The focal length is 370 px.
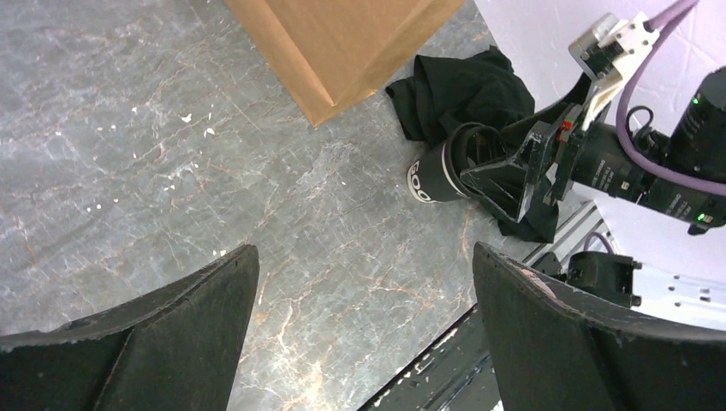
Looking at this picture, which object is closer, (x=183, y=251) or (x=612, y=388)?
(x=612, y=388)

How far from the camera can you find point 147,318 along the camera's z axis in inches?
3.10

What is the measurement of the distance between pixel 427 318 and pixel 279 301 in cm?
19.1

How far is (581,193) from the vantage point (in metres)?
0.741

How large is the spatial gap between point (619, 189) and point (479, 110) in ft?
0.865

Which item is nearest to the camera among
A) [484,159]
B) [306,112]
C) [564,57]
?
[484,159]

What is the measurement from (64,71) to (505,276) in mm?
414

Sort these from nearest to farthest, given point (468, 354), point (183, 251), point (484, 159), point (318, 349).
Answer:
point (183, 251)
point (318, 349)
point (484, 159)
point (468, 354)

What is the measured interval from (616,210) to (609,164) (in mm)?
510

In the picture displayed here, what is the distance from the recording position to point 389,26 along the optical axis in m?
0.300

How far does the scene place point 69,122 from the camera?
0.326m

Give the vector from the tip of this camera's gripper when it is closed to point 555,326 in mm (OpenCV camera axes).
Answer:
(44, 9, -66)

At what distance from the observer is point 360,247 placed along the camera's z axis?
0.441 meters

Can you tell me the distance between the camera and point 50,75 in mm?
328

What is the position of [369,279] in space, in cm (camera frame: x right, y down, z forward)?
(0.1, 8.6, 43.6)

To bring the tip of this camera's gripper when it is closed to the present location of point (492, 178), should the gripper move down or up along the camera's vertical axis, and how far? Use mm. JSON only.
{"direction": "up", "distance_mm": 46}

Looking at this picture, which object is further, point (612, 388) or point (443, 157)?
point (443, 157)

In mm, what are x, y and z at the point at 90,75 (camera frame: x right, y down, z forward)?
(-261, -123, 343)

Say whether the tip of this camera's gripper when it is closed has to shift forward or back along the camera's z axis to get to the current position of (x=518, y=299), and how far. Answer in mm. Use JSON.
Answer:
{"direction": "back", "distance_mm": 45}

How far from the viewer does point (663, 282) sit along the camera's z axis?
42.2cm

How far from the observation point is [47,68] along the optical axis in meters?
0.328

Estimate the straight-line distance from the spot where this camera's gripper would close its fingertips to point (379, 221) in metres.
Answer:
0.317

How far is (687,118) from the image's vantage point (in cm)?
25.1

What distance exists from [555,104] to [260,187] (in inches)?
12.61

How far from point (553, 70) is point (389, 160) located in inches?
17.01

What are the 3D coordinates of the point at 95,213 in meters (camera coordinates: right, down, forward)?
(-0.236, 0.006, 0.317)
